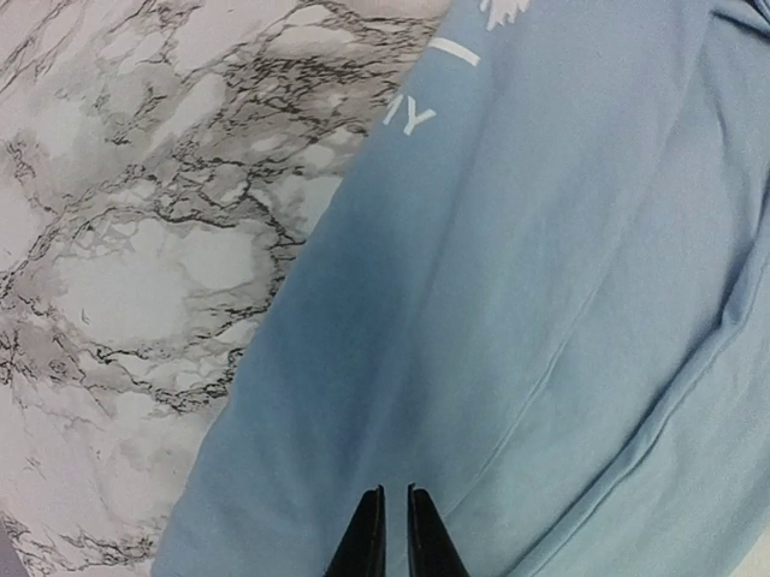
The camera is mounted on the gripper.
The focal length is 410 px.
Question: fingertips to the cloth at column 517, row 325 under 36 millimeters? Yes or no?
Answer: no

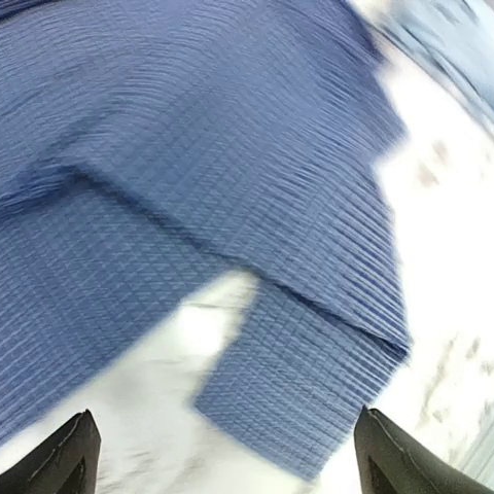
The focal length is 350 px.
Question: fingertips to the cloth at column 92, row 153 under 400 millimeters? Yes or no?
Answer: yes

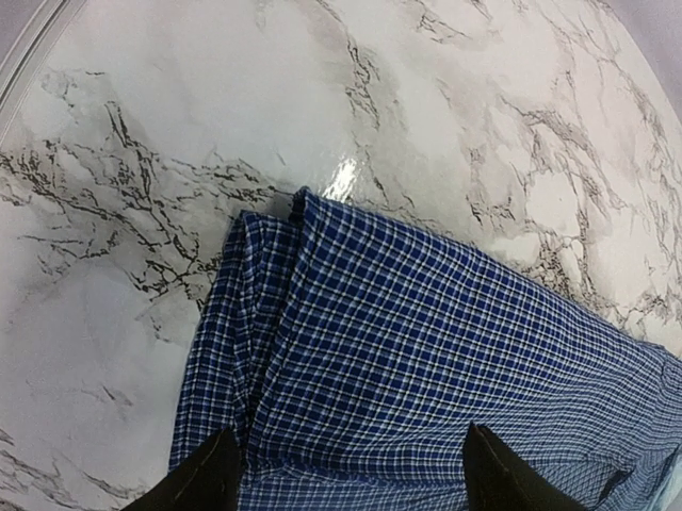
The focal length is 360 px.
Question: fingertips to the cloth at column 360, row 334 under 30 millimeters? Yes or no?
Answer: no

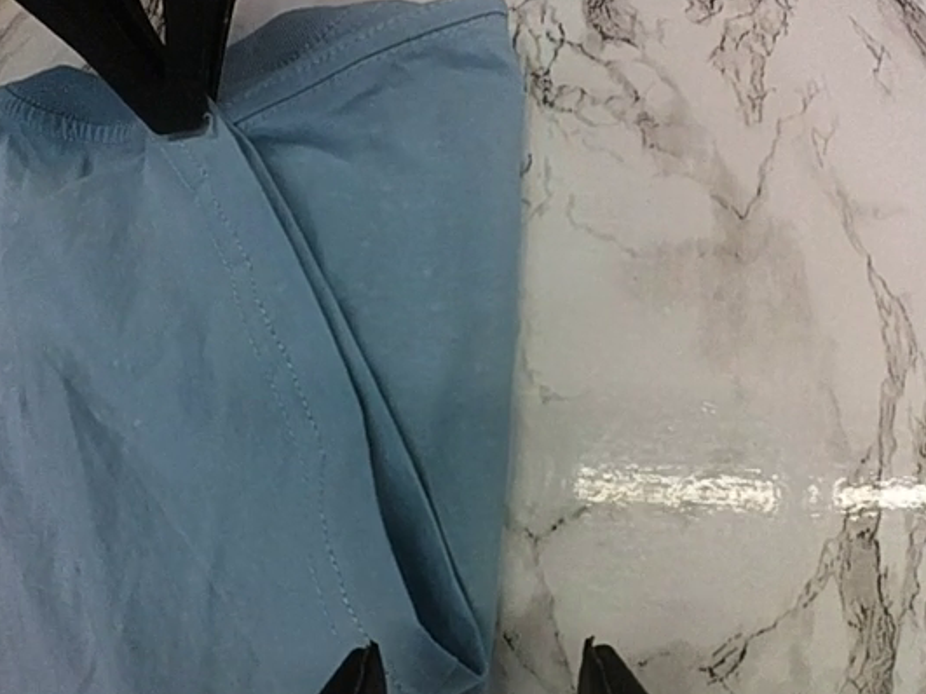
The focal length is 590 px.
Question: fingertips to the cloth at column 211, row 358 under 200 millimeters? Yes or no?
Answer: yes

